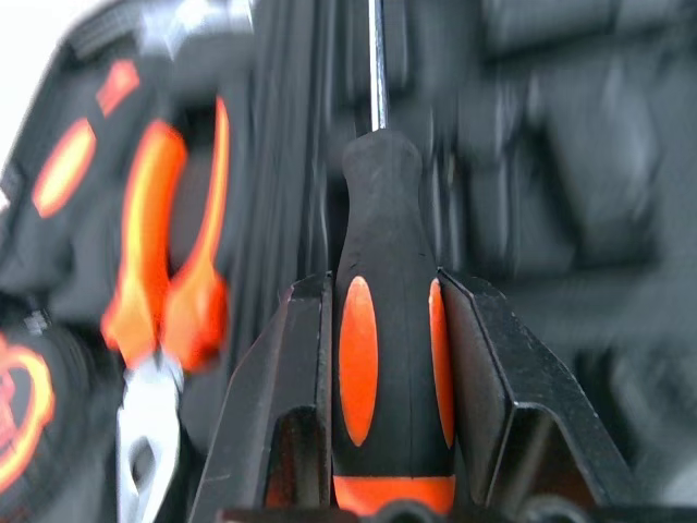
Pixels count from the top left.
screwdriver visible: yes
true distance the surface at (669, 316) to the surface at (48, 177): 22 cm
